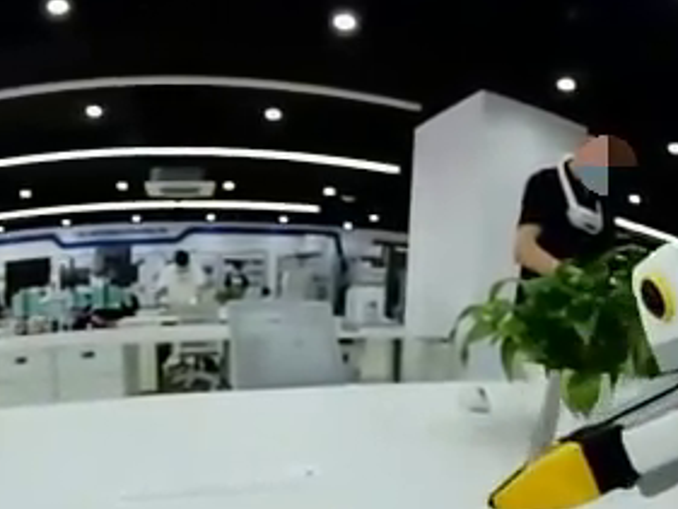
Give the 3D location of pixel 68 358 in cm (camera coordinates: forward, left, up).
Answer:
(237.1, 142.2, -43.4)

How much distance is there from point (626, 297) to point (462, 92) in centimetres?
345.2

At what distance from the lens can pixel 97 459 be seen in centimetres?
61.6

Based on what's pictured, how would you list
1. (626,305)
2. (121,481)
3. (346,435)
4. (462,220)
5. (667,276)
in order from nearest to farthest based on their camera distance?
(667,276) < (121,481) < (626,305) < (346,435) < (462,220)

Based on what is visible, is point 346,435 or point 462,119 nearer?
point 346,435

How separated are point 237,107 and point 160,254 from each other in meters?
1.785

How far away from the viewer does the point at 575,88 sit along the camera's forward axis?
132.20 inches

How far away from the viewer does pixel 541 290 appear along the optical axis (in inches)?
28.97

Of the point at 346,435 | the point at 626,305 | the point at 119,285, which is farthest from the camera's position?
the point at 119,285

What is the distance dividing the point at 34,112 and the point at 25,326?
2.295m

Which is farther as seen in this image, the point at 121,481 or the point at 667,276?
the point at 121,481

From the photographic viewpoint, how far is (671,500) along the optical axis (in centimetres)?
47.4

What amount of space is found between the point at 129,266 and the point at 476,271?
144.38 inches

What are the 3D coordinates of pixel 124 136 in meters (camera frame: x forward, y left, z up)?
(4.766, 2.128, 1.324)

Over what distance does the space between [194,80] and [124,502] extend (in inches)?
149.28

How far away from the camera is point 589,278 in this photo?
70.9 centimetres

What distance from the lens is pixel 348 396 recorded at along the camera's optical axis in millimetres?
1087

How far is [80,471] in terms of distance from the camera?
57.0 cm

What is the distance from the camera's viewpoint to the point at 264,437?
2.466 feet

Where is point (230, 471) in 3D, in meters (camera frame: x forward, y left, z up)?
(0.588, 0.142, -0.265)

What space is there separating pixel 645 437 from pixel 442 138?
3892 millimetres

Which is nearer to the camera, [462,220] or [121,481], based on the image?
[121,481]

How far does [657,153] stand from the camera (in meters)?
3.906
